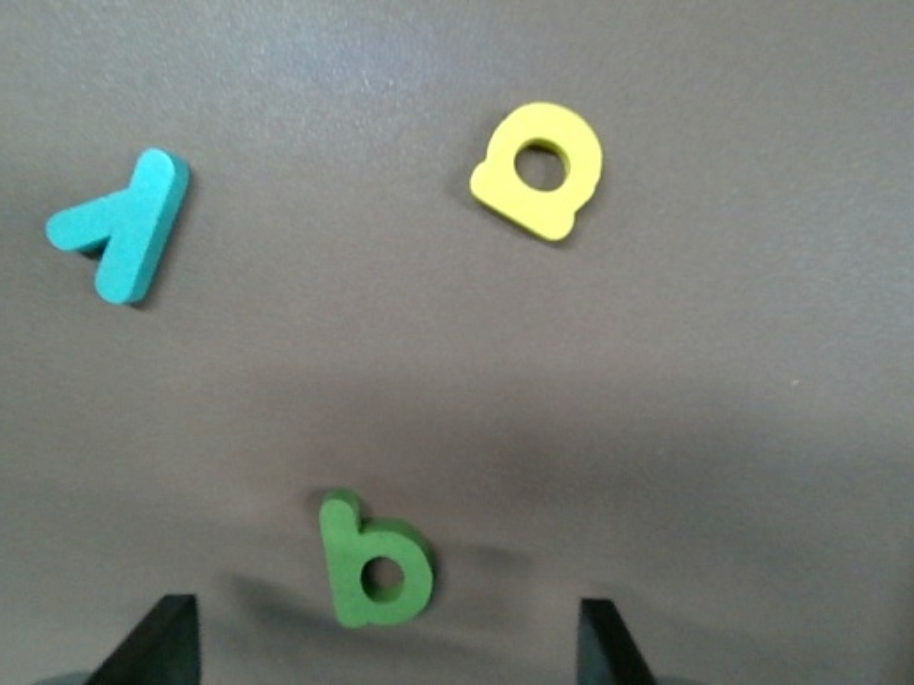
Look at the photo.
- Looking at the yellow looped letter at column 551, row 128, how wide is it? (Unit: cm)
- 2.4 cm
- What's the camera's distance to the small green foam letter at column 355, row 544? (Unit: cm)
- 16.0 cm
